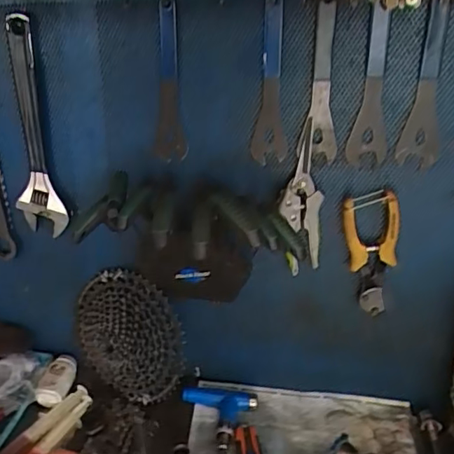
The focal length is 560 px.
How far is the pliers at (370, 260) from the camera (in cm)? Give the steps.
Edge pixels: (368, 193), (380, 313)
True size across the view ≈ 14.7 cm
Apparent size = √((380 - 368)² + (313 - 193)²) = 121 px
Depth = focal length × true size / apparent size = 560 × 14.7 / 121 = 68.0 cm
